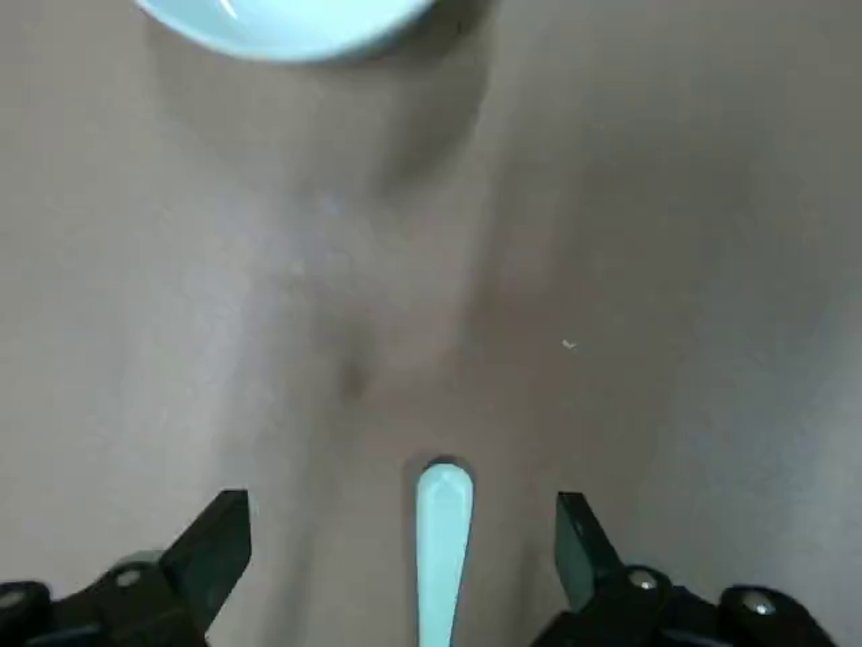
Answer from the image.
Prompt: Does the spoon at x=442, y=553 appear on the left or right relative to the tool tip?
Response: right

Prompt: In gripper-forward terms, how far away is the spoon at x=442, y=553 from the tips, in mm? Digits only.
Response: 47

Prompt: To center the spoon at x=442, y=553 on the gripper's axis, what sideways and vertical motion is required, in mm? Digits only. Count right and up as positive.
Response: (11, -44)

